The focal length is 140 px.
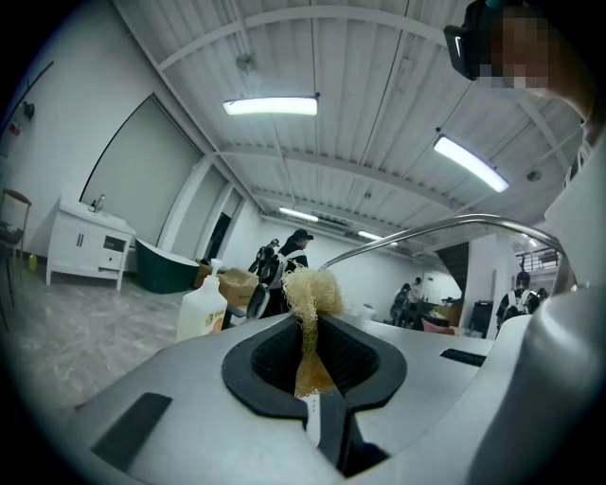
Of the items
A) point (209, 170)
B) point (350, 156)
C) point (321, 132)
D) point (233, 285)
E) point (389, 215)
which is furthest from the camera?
point (389, 215)

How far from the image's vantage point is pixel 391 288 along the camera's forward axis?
14.644 ft

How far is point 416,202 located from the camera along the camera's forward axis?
96.89 inches

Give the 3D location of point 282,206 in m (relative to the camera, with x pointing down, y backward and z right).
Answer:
(-1.130, -4.441, -0.827)

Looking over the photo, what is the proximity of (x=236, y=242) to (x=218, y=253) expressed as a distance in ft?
2.127

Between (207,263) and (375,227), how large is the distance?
13.957 ft

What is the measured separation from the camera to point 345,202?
11.414ft

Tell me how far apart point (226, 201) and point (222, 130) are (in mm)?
2006

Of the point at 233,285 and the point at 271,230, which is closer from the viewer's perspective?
the point at 233,285

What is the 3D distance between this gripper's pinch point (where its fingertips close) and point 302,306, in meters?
0.026

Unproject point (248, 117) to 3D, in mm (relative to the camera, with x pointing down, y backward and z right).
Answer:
(-1940, -1733, -942)

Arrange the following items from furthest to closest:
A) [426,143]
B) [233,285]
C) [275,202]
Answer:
[275,202] → [233,285] → [426,143]

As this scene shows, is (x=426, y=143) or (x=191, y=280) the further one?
(x=191, y=280)

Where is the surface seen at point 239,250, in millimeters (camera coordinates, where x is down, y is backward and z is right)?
(303, -4489, -2316)

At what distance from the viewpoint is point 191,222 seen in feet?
8.663

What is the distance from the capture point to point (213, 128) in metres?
1.986

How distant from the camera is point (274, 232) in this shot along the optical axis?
4837 millimetres

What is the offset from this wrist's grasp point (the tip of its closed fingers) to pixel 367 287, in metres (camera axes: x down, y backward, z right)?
(1.525, -4.469, 2.016)

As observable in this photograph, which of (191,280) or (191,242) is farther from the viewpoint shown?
(191,242)

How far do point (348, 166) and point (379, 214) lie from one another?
72.83 inches

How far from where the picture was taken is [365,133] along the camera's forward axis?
1556 mm

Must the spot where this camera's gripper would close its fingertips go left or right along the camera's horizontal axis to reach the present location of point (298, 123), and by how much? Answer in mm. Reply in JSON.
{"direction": "left", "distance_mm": 150}

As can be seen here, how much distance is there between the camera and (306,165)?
2.559 m

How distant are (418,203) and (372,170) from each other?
129.6 cm

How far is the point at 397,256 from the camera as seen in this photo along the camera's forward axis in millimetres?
4669

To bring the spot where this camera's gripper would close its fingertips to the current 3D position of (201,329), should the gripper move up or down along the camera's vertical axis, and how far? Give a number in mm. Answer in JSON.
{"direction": "down", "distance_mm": 124}

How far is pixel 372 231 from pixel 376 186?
1.965 metres
